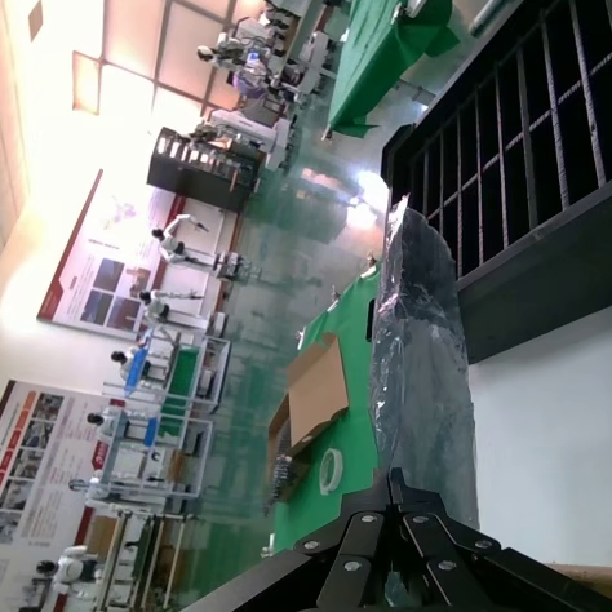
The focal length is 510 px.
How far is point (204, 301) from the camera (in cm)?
777.8
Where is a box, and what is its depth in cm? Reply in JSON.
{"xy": [315, 399], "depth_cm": 120.6}
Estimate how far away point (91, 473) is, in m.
6.433
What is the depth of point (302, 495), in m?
1.199
